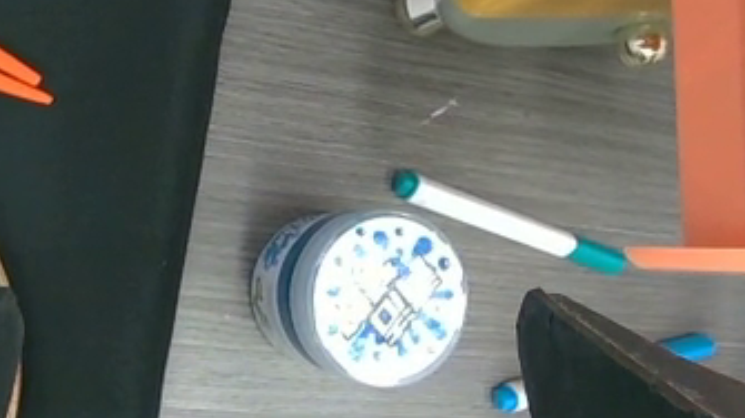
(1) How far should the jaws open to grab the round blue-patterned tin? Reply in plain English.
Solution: Just about 5.9 centimetres.
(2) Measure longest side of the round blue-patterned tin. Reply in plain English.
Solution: I'd say 8.5 centimetres.
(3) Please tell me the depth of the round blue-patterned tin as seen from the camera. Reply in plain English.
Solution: Maybe 30.8 centimetres.
